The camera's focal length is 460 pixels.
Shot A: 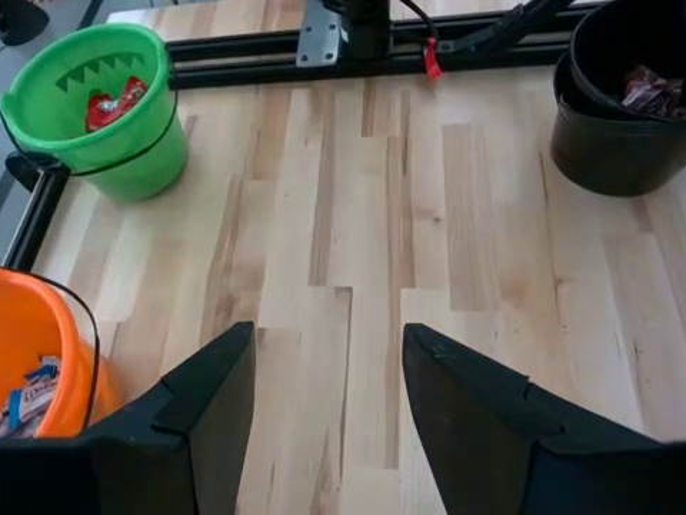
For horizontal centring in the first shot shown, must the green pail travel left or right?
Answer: right
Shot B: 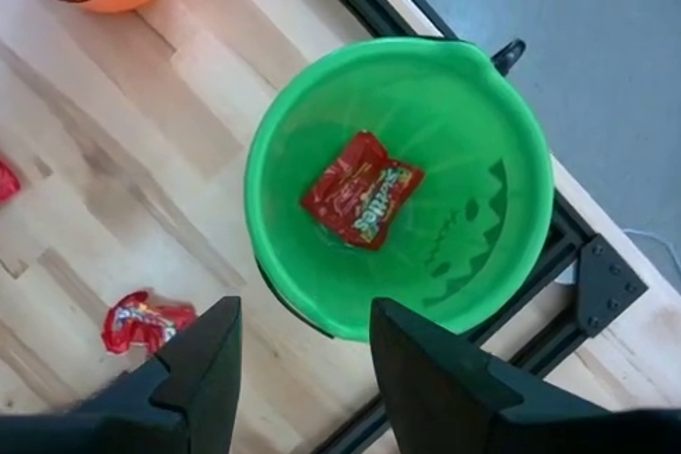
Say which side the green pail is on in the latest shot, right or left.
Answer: right
